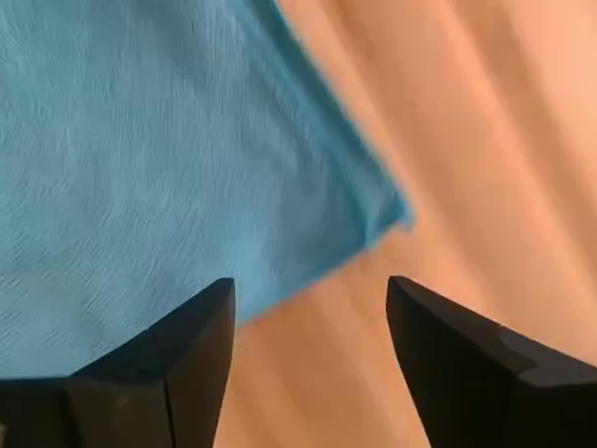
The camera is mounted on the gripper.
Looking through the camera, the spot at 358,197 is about 159 millimetres away.
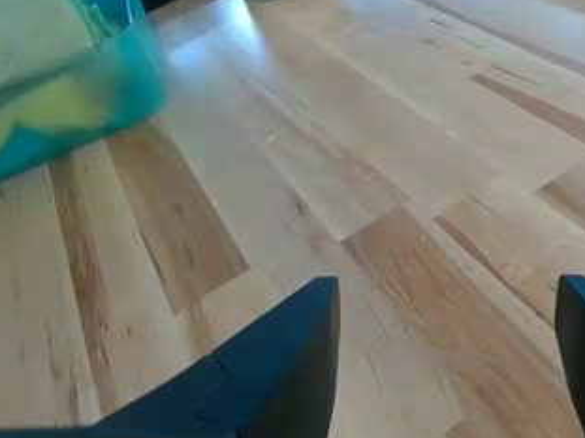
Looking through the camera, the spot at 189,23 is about 617 millimetres away.
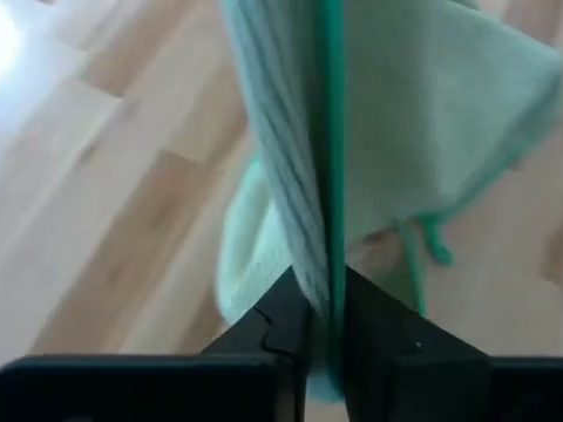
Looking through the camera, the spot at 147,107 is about 260 millimetres away.
